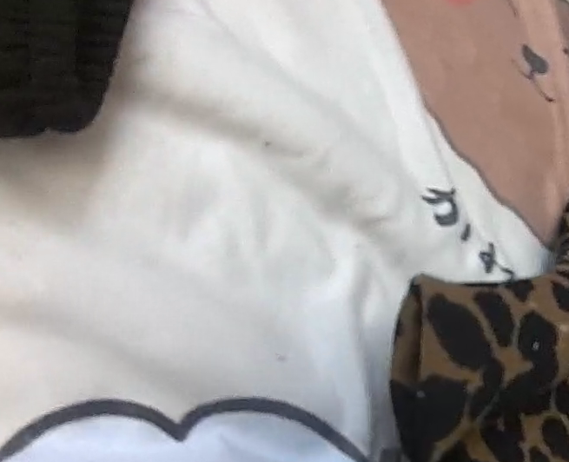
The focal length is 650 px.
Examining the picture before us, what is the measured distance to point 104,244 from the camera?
0.433ft

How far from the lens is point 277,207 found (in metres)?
0.156

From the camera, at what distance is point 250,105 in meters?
0.156

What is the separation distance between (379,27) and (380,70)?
0.053 feet

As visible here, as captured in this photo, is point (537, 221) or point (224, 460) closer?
point (224, 460)

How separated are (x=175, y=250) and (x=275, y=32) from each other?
6.9 cm

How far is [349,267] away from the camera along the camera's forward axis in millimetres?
162

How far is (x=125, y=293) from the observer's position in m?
0.131

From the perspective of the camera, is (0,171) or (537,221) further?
(537,221)

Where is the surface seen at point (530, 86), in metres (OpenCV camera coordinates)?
(0.090, -0.057, 0.224)

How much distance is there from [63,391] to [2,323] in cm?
1.8

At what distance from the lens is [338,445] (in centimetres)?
14.5

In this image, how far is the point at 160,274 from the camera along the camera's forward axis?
0.137 meters

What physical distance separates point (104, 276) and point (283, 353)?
4.5 cm

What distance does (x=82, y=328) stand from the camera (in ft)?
0.408

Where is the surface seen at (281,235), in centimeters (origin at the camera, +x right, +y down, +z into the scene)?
(-0.1, 0.1, 15.4)
